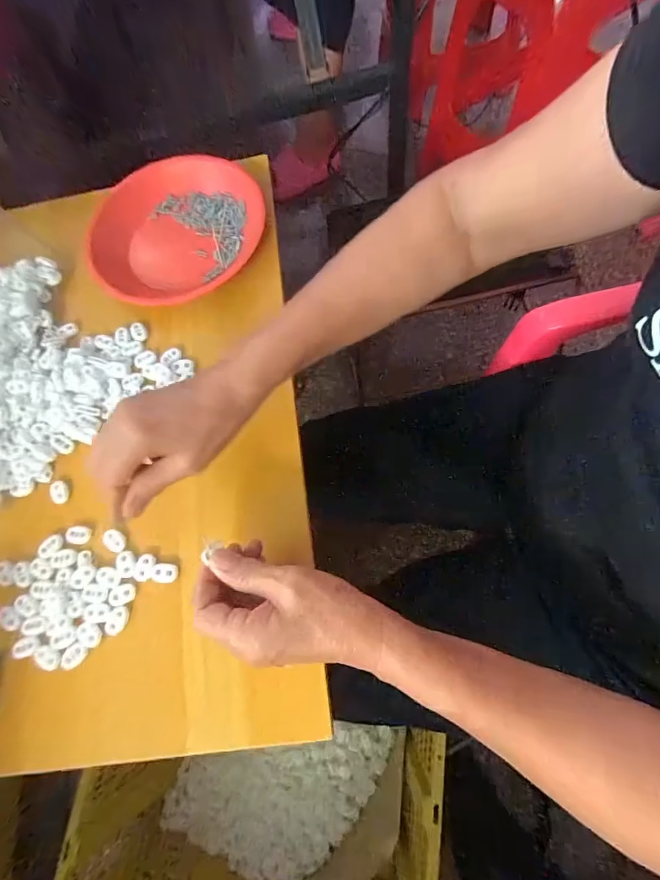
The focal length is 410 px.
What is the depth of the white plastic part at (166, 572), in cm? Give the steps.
Edge pixels: (150, 574), (178, 574)
Real size ≈ 2.3 cm
Apparent size = 178 − 150 = 28 px
Depth = focal length × real size ÷ apparent size = 410 × 2.3 ÷ 28 = 33.7 cm
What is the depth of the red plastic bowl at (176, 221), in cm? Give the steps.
Edge pixels: (89, 230), (265, 230)
Real size ≈ 20.0 cm
Apparent size = 265 − 89 = 176 px
Depth = focal length × real size ÷ apparent size = 410 × 20.0 ÷ 176 = 46.6 cm
